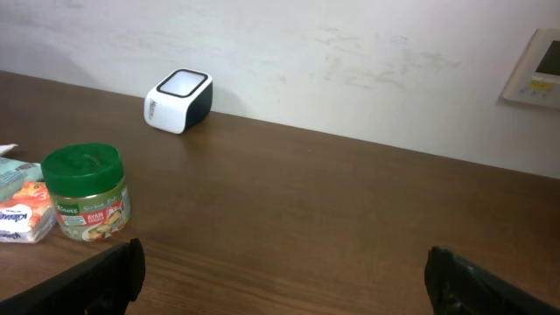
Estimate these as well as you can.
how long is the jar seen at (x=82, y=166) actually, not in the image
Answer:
10.0 cm
